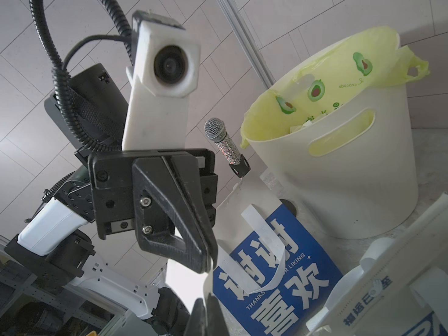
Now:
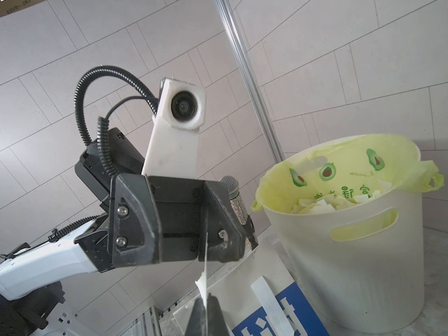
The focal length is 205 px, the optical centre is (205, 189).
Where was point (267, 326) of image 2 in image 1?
[260, 246]
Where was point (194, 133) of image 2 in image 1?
moved
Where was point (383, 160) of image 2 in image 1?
[370, 62]
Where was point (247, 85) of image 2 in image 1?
[226, 13]
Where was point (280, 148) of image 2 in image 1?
[272, 78]
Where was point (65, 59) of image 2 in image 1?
[27, 31]
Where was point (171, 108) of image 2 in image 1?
moved
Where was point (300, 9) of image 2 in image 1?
out of view
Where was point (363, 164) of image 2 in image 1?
[351, 72]
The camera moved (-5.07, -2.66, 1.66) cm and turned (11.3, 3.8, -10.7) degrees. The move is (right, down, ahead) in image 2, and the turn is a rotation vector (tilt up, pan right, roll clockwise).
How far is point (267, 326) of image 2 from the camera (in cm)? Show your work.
Match in image 1: (260, 246)
Lens distortion: small, but non-square pixels can throw off triangulation
Depth by eye ≈ 33.0 cm
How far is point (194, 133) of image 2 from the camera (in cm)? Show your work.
Match in image 1: it moved, so can't triangulate
Depth by eye ≈ 20.4 cm
